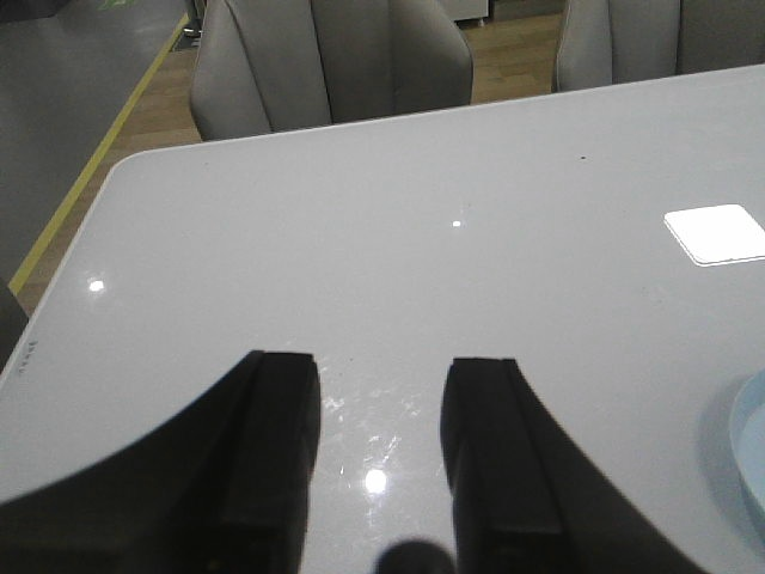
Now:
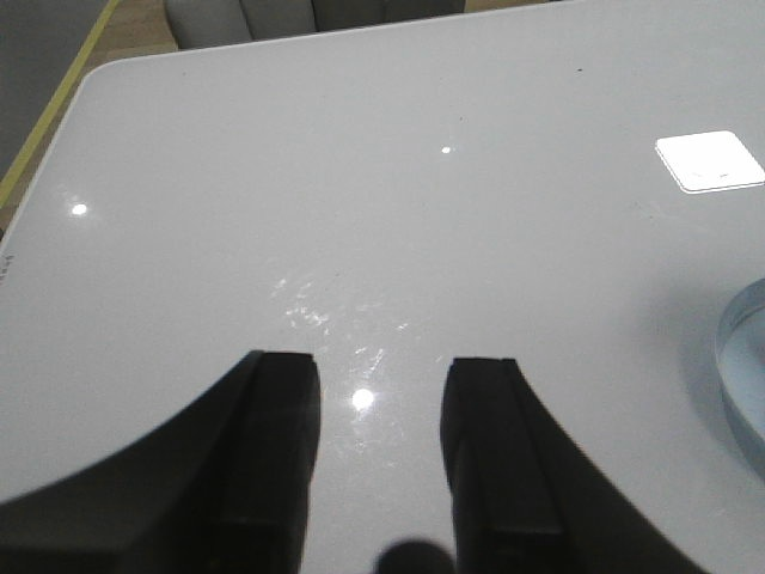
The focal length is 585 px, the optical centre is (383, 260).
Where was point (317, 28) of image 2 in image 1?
[332, 120]
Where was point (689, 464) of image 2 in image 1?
[711, 559]
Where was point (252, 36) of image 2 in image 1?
[272, 128]
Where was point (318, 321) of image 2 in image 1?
[333, 406]
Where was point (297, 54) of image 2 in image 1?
[313, 144]
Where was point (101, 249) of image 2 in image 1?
[121, 334]
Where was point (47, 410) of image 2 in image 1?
hidden
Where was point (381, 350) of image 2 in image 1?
[395, 438]
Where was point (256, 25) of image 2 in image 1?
[275, 116]
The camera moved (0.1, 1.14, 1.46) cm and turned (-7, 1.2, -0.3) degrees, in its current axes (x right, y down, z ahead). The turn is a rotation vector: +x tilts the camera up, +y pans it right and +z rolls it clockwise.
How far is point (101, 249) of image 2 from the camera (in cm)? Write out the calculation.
Match in image 1: (121, 334)
Lens distortion: small
Corrected for the turn = (121, 334) rotated by (7, -1.2, 0.3) degrees = (108, 261)
Parallax in y = 261 - 249 = 12 px
Pixels from centre = 261 - 260 = 1 px
Depth = (focal length * move down - pixels from centre * move ahead) / parallax = (585 * 1.14 - 1 * 1.46) / 12 = (666.9 - 1.46) / 12 = 665.44 / 12 = 55.5 cm
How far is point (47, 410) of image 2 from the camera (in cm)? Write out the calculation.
Match in image 1: hidden, so can't triangulate
Depth by eye ≈ 44.2 cm
